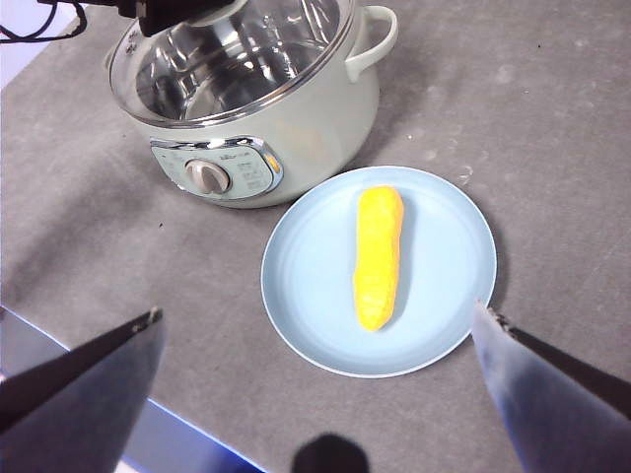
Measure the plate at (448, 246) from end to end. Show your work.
Actual span ≈ 20.0 cm
Opposite edges: (261, 271), (495, 271)
Span in the image = 495 - 261 = 234 px
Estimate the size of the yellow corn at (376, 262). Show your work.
Actual span ≈ 12.8 cm
Opposite edges: (372, 330), (382, 187)
Span in the image = sqrt((382 - 372)^2 + (330 - 187)^2) = 143 px
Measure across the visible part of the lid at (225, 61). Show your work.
Actual span ≈ 22.3 cm
Opposite edges: (112, 86), (343, 36)
Span in the image = sqrt((343 - 112)^2 + (86 - 36)^2) = 236 px
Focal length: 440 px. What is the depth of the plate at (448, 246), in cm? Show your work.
Distance = focal length * actual span / span in the image = 440 * 20.0 / 234 = 37.6 cm
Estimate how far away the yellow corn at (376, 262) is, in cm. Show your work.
Distance = focal length * actual span / span in the image = 440 * 12.8 / 143 = 39.4 cm
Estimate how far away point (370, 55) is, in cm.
37.3
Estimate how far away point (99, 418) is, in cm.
9.6
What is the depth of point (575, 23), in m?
0.497
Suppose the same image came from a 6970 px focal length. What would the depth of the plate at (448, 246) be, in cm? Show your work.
Distance = focal length * actual span / span in the image = 6970 * 20.0 / 234 = 595.7 cm
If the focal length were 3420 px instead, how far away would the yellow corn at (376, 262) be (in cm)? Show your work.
Distance = focal length * actual span / span in the image = 3420 * 12.8 / 143 = 306.1 cm
